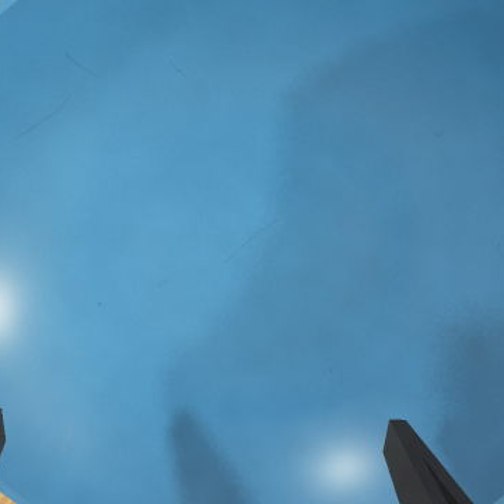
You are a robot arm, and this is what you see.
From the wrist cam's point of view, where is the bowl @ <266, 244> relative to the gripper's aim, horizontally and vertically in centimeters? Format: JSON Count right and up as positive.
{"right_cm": 1.9, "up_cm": 1.3}
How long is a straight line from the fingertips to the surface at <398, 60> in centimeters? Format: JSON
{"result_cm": 9.2}
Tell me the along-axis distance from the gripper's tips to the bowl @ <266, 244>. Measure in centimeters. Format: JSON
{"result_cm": 6.2}
